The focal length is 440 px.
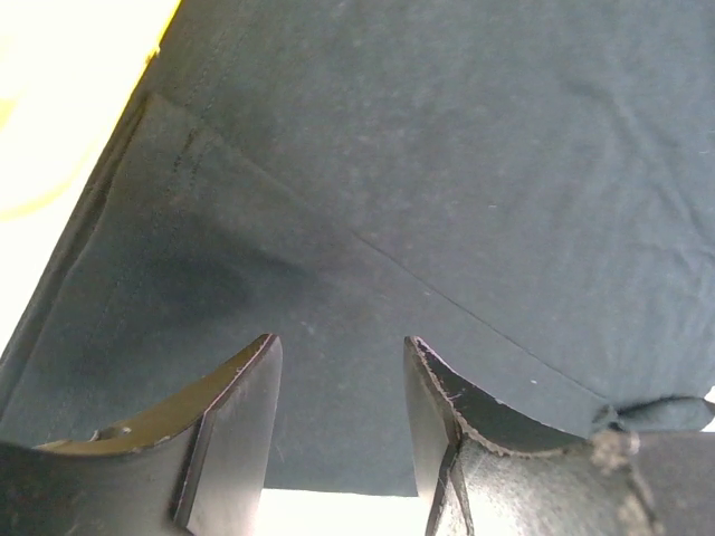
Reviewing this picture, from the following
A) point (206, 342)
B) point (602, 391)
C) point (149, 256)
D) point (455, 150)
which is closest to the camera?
point (149, 256)

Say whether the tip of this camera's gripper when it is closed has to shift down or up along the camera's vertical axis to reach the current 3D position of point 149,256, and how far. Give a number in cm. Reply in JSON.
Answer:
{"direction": "up", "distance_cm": 2.9}

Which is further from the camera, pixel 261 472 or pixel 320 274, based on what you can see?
pixel 320 274

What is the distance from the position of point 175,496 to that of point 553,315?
0.857 feet

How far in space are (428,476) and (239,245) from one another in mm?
100

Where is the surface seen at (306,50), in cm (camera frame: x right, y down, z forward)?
(-1.9, -7.2, 14.2)

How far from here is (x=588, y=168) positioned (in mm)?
239

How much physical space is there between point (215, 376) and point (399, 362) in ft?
0.429

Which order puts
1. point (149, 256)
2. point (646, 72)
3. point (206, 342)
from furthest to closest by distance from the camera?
point (646, 72) → point (206, 342) → point (149, 256)

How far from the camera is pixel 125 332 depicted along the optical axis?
0.146 metres

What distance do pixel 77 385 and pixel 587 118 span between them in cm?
25.5

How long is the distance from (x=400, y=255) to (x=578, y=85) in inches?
4.86

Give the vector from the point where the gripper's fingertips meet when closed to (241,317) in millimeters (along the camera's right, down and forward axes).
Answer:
(-39, -7, 18)

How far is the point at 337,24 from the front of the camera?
0.472 ft

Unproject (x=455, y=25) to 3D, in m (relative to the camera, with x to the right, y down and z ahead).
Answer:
(0.035, -0.095, 0.166)

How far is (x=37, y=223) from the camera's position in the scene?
12.2cm

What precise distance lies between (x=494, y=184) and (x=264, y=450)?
0.507 ft

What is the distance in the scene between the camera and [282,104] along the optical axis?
14.4 cm

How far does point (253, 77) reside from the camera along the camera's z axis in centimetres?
13.7

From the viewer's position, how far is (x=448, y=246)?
207 mm

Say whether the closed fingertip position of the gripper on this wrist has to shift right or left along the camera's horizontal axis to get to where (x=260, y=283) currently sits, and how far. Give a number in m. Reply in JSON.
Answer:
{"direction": "left", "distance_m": 0.031}

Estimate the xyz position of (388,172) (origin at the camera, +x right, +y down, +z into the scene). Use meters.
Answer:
(0.009, -0.040, 0.175)

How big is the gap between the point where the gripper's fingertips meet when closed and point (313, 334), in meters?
0.041

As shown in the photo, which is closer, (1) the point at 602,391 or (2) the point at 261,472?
(2) the point at 261,472

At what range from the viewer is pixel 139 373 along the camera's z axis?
15.4 centimetres

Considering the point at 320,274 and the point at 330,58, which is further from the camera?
the point at 320,274

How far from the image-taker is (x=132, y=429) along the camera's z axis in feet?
0.236
